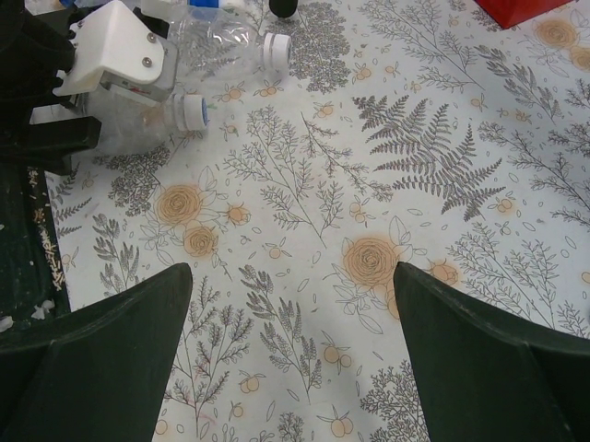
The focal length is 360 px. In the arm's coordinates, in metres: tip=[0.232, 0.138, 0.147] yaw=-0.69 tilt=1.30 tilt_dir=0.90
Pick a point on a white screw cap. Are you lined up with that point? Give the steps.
White screw cap: pixel (277, 43)
Spot straight below the gripper: (302, 324)
Gap right in the picture ≈ -0.019 m
Gap up in the picture ≈ 0.236 m
Picture right, in the arm's axes = (cos(yaw), sin(yaw)) = (cos(-0.69), sin(-0.69)) = (0.771, -0.637)
Picture up, in the arm's axes = (-sin(yaw), cos(yaw)) = (0.637, 0.771)
Move = gap right × picture right + gap up × picture up = -0.019 × (0.771, -0.637) + 0.236 × (0.637, 0.771) = (0.136, 0.194) m
Target = tip + move = (0.232, 0.138) + (0.136, 0.194) = (0.368, 0.332) m
Length of the move = √(0.136² + 0.194²) = 0.237 m
Lined up (within 0.02 m)? 0.237 ≥ 0.02, so no
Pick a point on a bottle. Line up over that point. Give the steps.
Bottle: pixel (222, 48)
Spot straight below the gripper: (302, 324)
Gap right in the picture ≈ -0.076 m
Gap up in the picture ≈ 0.255 m
Picture right, in the arm's axes = (cos(yaw), sin(yaw)) = (cos(-0.69), sin(-0.69)) = (0.771, -0.637)
Picture up, in the arm's axes = (-sin(yaw), cos(yaw)) = (0.637, 0.771)
Move = gap right × picture right + gap up × picture up = -0.076 × (0.771, -0.637) + 0.255 × (0.637, 0.771) = (0.104, 0.245) m
Target = tip + move = (0.232, 0.138) + (0.104, 0.245) = (0.336, 0.383) m
Length of the move = √(0.104² + 0.245²) = 0.266 m
Lined up before moving (within 0.02 m)? 0.266 ≥ 0.02, so no
